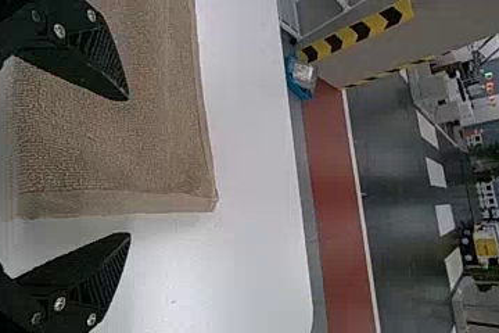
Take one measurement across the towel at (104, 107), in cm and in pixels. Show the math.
Physical size ≈ 15.9 cm
Edge pixels: (1, 112), (202, 103)
Size in the image = √((202 − 1)² + (112 − 103)²) = 201 px
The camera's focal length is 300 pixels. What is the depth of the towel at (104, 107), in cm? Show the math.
Depth = focal length × physical size / size in the image = 300 × 15.9 / 201 = 23.7 cm
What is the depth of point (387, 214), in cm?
336.7
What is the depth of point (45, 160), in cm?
18.9
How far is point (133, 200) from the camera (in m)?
0.225
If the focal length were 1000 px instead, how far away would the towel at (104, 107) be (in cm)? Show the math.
Depth = focal length × physical size / size in the image = 1000 × 15.9 / 201 = 79.1 cm
